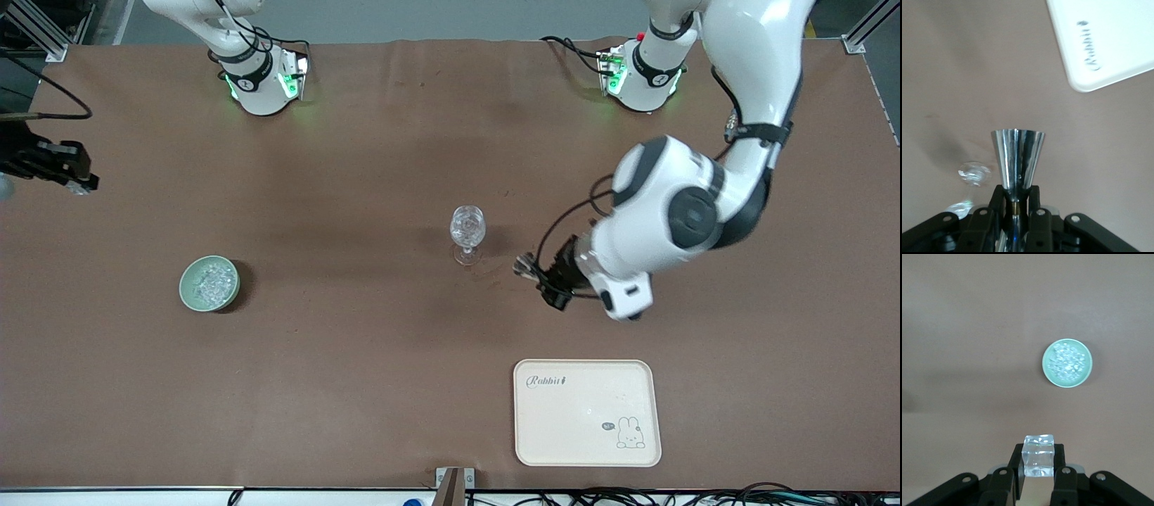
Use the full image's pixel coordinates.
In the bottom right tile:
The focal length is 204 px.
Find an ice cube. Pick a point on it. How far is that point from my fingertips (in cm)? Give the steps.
Where the fingertips would meet: at (1039, 454), depth: about 16.4 cm
Ice cube: at (1038, 455), depth: about 13.8 cm
Ahead = object depth - fingertip depth = 13.8 - 16.4 = -2.6 cm
Right of the fingertips: about 0.1 cm
Down from the fingertips: about -0.9 cm
Straight-line distance = sqrt(ahead^2 + right^2 + down^2) = sqrt((-2.6)^2 + 0.1^2 + (-0.9)^2) = 2.8 cm
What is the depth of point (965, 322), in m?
0.59
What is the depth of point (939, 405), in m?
0.64
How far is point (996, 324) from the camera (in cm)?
58.8
